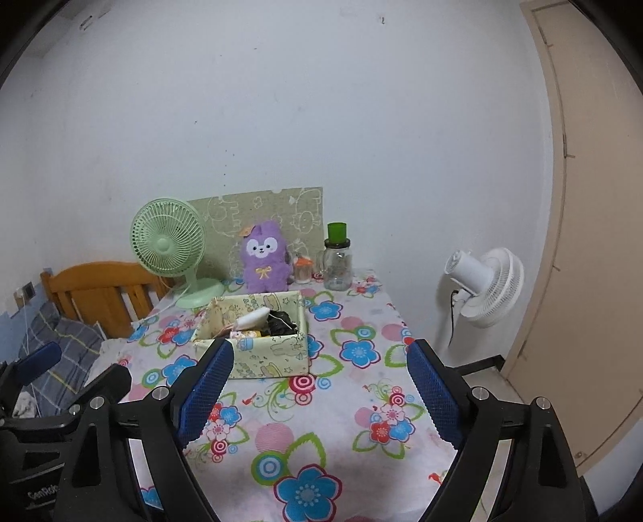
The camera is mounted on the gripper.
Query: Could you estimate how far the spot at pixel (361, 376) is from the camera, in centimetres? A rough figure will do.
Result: Roughly 42 centimetres from the viewpoint.
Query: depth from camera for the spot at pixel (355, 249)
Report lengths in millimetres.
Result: That's 817 millimetres.
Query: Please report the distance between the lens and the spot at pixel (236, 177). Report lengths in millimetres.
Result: The depth is 691 millimetres.
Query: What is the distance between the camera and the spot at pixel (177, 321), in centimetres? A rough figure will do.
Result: Approximately 59 centimetres.
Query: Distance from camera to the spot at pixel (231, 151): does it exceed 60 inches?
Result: No
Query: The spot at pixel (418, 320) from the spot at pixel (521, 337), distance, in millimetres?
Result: Around 704 millimetres.
